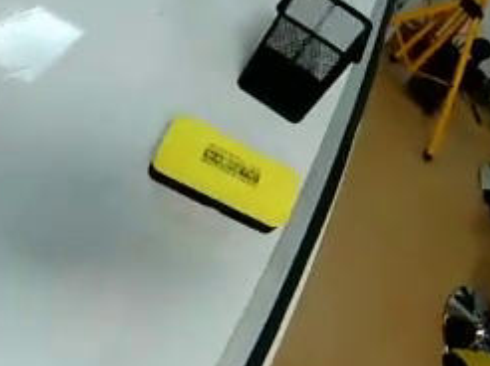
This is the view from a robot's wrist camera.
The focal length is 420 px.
Input: How much is the width of the yellow eraser near x=206, y=166? Tell me briefly.
Output: Something like 0.054m.
Input: Longest side of the yellow eraser near x=206, y=166 — how long? Answer in a sentence.
Output: It measures roughly 0.111m.
